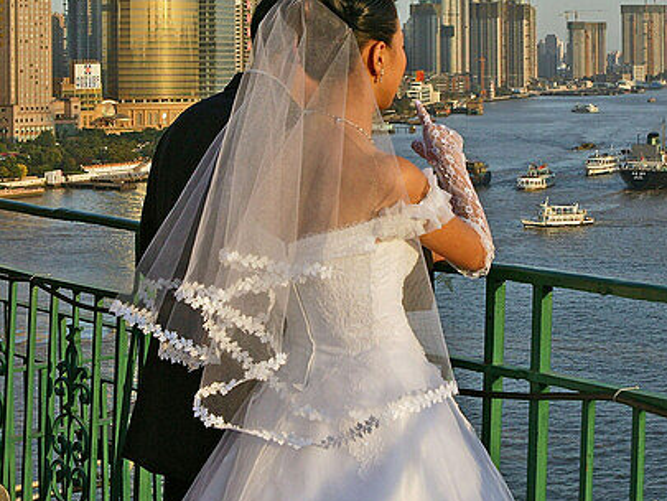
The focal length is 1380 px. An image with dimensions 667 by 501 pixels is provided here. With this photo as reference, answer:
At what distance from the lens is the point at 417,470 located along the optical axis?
2.60m

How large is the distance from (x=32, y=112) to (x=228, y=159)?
23.3m

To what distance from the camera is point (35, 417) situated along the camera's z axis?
13.2 ft

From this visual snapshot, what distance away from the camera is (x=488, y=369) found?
9.18ft

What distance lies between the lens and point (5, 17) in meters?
26.7

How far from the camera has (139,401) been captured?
295 centimetres

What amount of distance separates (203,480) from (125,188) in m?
3.13

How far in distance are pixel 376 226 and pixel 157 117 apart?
6894 mm

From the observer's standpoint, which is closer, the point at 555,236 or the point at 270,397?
the point at 270,397

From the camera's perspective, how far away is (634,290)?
8.35 feet

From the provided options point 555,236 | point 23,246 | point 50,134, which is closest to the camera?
point 50,134

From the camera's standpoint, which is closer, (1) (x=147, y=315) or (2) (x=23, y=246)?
(1) (x=147, y=315)

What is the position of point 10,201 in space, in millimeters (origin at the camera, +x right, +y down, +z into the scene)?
(-919, -141, 3956)

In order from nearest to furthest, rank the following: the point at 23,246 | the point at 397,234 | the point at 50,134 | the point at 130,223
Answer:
the point at 397,234 → the point at 130,223 → the point at 50,134 → the point at 23,246

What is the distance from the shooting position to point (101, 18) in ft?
39.9

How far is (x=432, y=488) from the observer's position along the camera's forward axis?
259 centimetres

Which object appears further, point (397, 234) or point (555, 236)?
point (555, 236)

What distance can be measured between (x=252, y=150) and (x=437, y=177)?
0.38 metres

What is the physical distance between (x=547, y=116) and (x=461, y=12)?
140ft

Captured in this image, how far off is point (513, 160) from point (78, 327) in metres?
46.8

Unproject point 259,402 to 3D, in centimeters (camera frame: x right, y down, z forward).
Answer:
(-14, 29, 268)

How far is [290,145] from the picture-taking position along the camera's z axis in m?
2.62

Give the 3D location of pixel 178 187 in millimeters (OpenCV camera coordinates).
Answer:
(-319, -132, 2854)
